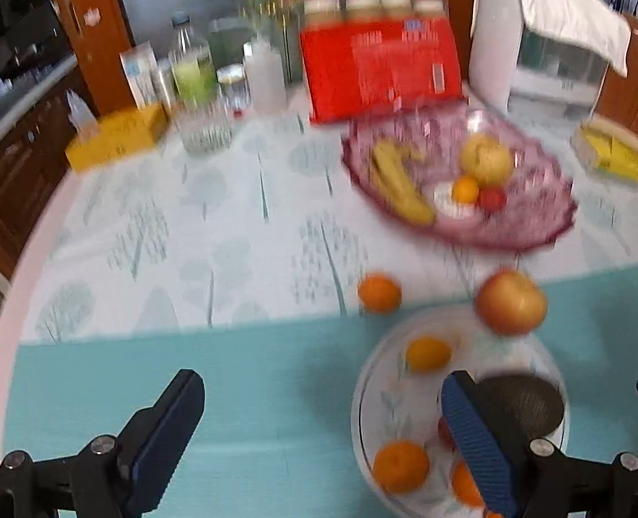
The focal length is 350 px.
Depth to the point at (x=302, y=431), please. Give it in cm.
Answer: 25.2 centimetres
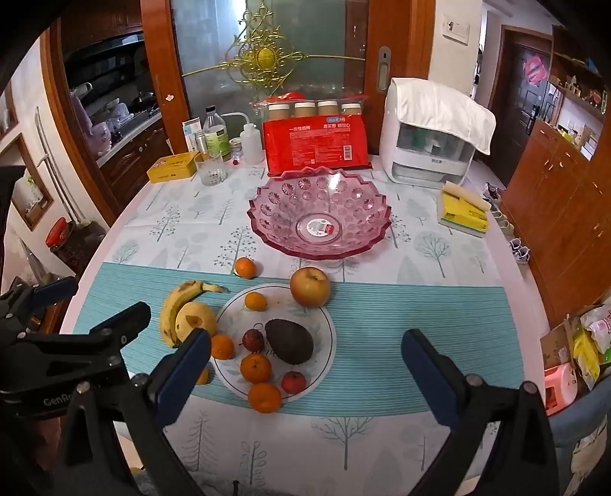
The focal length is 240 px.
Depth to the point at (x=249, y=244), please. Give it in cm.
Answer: 47.2 centimetres
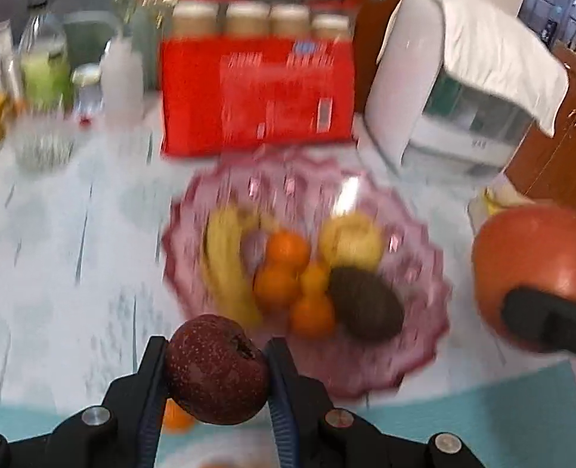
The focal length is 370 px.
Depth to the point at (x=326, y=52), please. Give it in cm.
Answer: 46.0 centimetres
